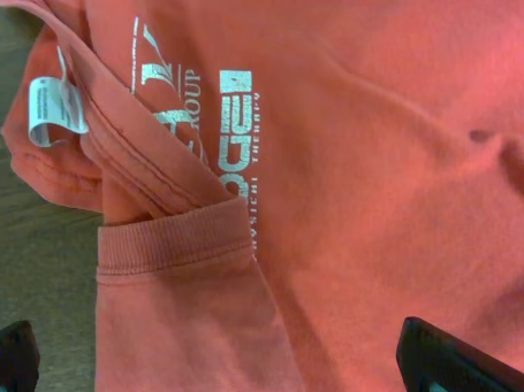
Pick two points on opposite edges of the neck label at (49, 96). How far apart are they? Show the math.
Actual span ≈ 2.2 cm
Edge pixels: (29, 101), (80, 91)
Apparent span = √((80 − 29)² + (101 − 91)²) = 52 px
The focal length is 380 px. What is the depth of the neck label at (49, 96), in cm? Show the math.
Depth = focal length × actual span ÷ apparent span = 380 × 2.2 ÷ 52 = 16.1 cm
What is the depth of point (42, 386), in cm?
16.2
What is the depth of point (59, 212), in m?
0.18
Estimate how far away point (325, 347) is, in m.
0.15
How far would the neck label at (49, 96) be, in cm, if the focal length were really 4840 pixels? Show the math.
Depth = focal length × actual span ÷ apparent span = 4840 × 2.2 ÷ 52 = 204.8 cm
